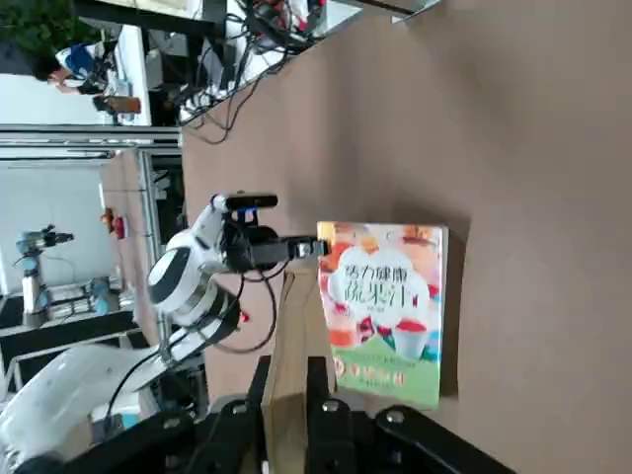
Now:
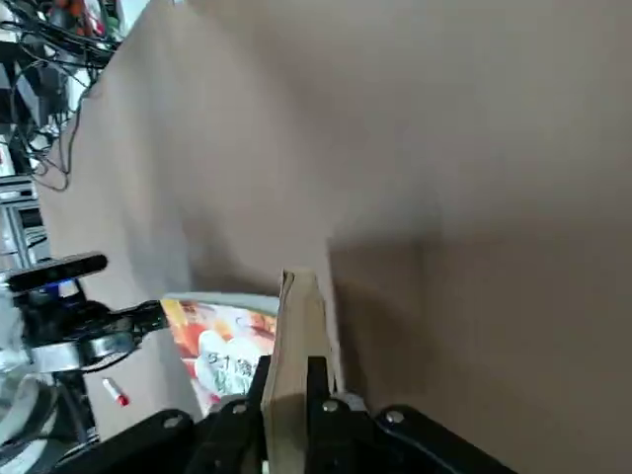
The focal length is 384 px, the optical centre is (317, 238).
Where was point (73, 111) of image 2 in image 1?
[247, 81]
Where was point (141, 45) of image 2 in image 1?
[343, 44]
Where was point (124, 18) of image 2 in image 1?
[327, 20]
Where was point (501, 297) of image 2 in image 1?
[613, 241]
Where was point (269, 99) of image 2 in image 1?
[460, 101]
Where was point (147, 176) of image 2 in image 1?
[323, 140]
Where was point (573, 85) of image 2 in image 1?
out of view
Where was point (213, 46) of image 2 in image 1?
[417, 57]
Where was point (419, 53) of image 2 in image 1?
[588, 90]
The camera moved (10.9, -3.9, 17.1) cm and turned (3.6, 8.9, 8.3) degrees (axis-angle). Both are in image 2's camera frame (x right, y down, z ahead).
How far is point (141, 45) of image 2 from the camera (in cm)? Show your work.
Match in image 1: (343, 44)
Lens distortion: small
Without the rotation = (343, 44) rotated by (-3.6, -8.9, -8.3) degrees = (258, 75)
Parallax in x = 258 − 141 = 117 px
Pixels from centre = 258 − 317 = -59 px
Depth = (focal length × move right − pixels from centre × move ahead) ÷ parallax = (384 × 10.9 − (-59) × 17.1) ÷ 117 = (4185.6 − (-1008.9)) ÷ 117 = 5194.5 ÷ 117 = 44.4 cm
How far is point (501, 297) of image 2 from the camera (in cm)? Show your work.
Match in image 1: (613, 241)
Lens distortion: small
Without the rotation = (613, 241) rotated by (-3.6, -8.9, -8.3) degrees = (527, 229)
Parallax in y = 229 − 297 = -68 px
Pixels from centre = 229 − 238 = -9 px
Depth = (focal length × move down − pixels from centre × move ahead) ÷ parallax = (384 × (-3.9) − (-9) × 17.1) ÷ (-68) = (-1497.6 − (-153.9)) ÷ (-68) = -1343.7 ÷ (-68) = 19.8 cm
